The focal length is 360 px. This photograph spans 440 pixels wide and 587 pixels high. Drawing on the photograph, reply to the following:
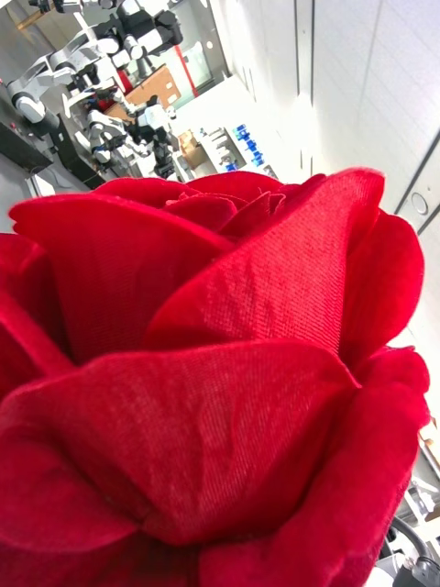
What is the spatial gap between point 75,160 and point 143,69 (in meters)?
3.091

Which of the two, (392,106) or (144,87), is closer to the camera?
(392,106)

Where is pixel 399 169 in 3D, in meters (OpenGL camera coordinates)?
(1.763, 1.214, -3.471)

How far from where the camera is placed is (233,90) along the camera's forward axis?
6470mm

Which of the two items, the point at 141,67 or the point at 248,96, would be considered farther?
the point at 248,96

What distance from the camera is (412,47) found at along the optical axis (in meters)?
2.613

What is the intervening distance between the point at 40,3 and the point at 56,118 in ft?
2.280

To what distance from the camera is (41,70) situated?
89.98 inches

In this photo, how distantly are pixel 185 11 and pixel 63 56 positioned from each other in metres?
5.103

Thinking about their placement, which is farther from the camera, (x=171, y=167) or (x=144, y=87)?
(x=144, y=87)

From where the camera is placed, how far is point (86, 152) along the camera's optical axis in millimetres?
3704

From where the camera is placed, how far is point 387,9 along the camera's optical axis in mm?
2663

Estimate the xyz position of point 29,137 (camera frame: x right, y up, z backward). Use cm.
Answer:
(-130.1, 108.5, -246.2)

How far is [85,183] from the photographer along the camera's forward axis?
3.699 m

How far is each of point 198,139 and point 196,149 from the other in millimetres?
158

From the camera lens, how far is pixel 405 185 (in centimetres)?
350.4

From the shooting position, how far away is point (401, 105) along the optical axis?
301.3 centimetres
